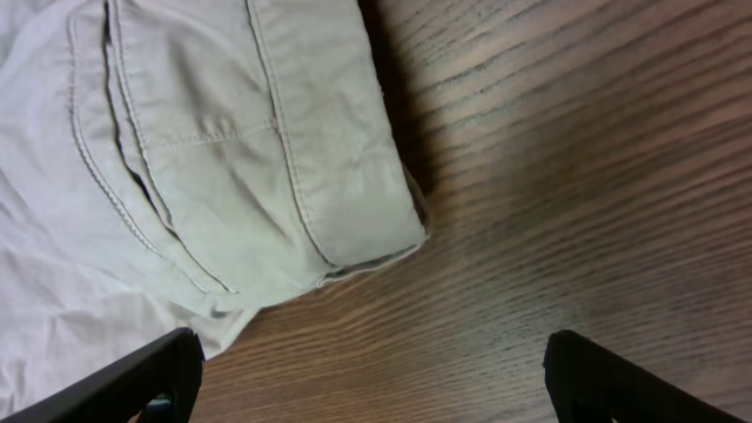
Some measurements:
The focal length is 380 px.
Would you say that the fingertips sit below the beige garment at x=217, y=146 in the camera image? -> yes
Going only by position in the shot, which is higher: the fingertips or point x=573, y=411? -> the fingertips
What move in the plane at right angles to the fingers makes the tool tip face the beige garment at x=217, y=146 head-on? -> left by 2.7 in, up by 1.1 in
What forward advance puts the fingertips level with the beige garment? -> 3.6 in
